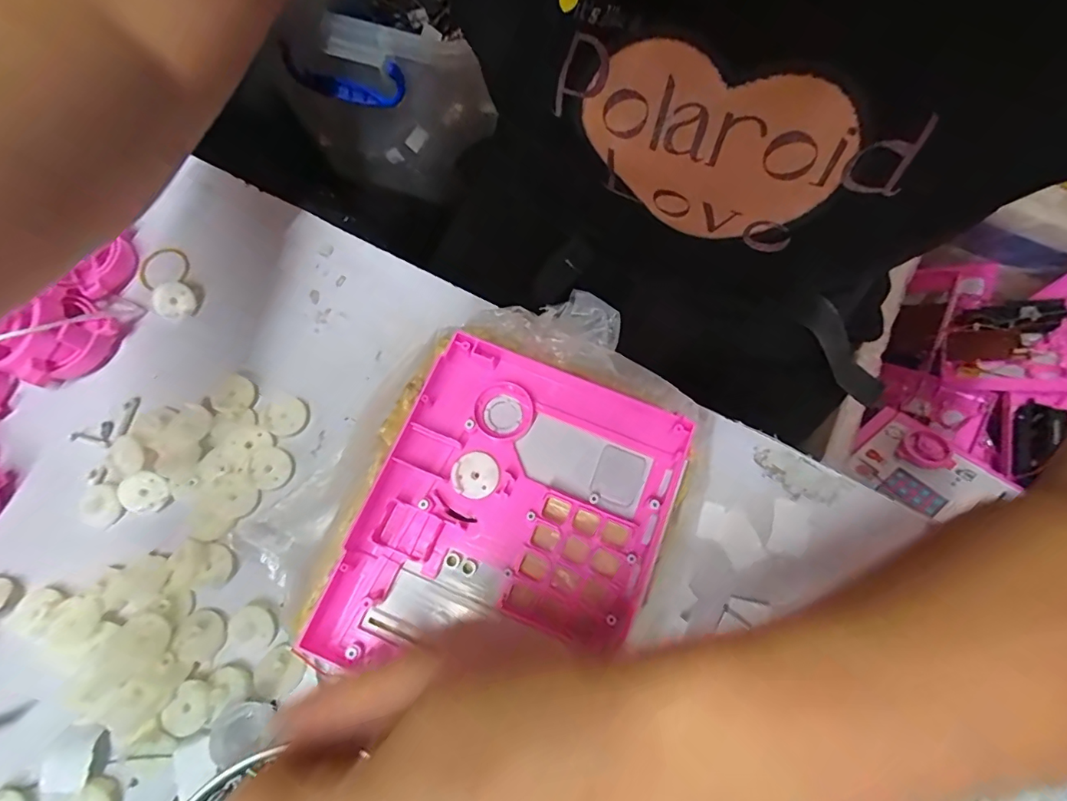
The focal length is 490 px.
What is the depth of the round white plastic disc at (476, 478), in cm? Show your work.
Edges: (450, 474), (501, 474)
Actual size ≈ 2.5 cm
Apparent size = 501 − 450 = 51 px
Distance from the camera = focal length × actual size / apparent size = 490 × 2.5 / 51 = 24.0 cm
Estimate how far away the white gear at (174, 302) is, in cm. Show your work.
Edges: (150, 300), (197, 300)
Actual size ≈ 2.9 cm
Apparent size = 197 − 150 = 47 px
Distance from the camera = focal length × actual size / apparent size = 490 × 2.9 / 47 = 30.2 cm
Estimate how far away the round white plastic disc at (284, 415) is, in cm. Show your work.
Edges: (266, 403), (303, 428)
Actual size ≈ 2.6 cm
Apparent size = √((303 − 266)² + (428 − 403)²) = 45 px
Distance from the camera = focal length × actual size / apparent size = 490 × 2.6 / 45 = 28.3 cm
